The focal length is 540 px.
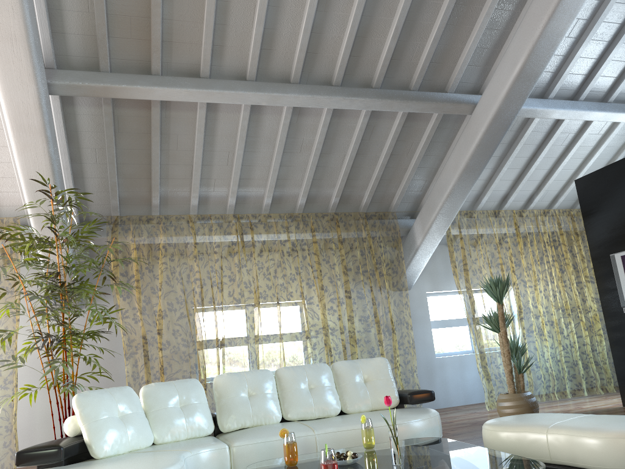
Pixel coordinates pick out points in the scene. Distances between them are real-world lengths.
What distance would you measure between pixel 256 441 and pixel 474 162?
12.5 feet

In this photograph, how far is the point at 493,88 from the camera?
5354mm

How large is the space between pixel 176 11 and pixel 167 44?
320 millimetres

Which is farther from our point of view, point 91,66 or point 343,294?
point 343,294

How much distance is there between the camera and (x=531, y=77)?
511 cm

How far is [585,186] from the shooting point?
632 centimetres

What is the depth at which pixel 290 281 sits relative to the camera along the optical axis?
38.9ft

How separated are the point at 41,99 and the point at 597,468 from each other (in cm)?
443

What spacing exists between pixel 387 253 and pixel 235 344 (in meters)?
4.06

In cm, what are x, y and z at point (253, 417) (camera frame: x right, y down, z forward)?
(-43, 133, 394)

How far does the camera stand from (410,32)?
5.12m

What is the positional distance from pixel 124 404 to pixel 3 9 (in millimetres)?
2747

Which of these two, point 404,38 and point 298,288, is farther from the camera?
point 298,288

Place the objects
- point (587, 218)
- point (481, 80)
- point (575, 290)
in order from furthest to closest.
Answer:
point (575, 290)
point (587, 218)
point (481, 80)

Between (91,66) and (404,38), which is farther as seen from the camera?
(404,38)

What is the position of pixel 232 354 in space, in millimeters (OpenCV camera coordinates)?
(-1678, 2526, 11401)

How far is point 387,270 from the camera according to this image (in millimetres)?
11916

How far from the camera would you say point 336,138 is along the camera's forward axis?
5.95 m

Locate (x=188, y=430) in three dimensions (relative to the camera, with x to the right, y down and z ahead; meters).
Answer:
(-0.86, 1.36, 3.74)

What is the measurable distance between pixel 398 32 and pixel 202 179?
257cm

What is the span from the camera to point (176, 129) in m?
5.39

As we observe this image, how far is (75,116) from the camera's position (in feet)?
16.5

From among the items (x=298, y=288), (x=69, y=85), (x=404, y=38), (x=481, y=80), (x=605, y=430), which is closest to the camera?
(x=605, y=430)
